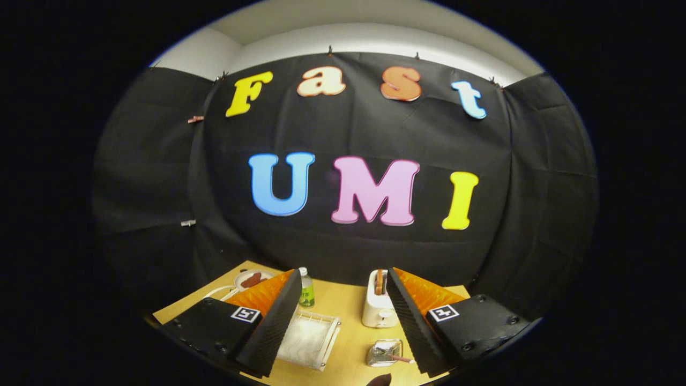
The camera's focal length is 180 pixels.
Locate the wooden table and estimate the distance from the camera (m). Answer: column 349, row 305, 0.550 m
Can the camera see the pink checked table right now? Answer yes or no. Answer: No
